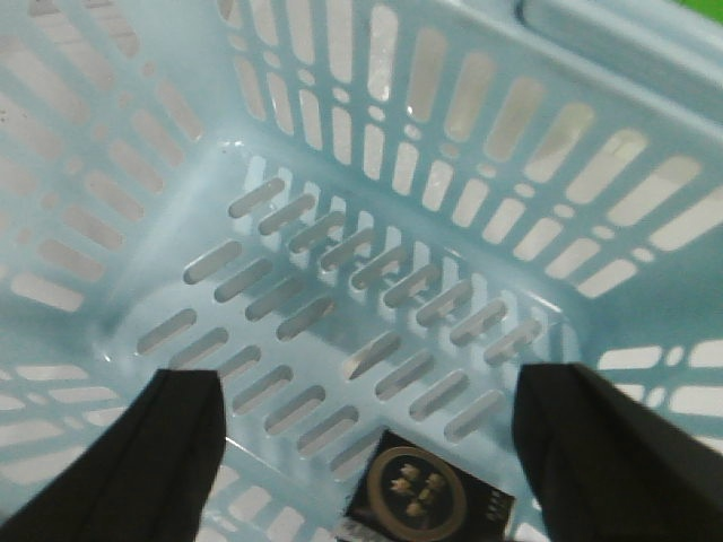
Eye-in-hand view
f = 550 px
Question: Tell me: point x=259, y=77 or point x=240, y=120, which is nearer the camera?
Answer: point x=259, y=77

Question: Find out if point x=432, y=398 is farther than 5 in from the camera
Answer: Yep.

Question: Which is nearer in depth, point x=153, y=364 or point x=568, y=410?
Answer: point x=568, y=410

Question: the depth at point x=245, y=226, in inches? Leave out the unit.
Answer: 13.3

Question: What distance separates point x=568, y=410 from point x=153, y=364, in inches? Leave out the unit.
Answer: 10.6

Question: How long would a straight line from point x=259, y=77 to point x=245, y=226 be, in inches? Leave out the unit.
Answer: 3.6

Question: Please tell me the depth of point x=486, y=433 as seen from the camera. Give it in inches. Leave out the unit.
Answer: 12.0

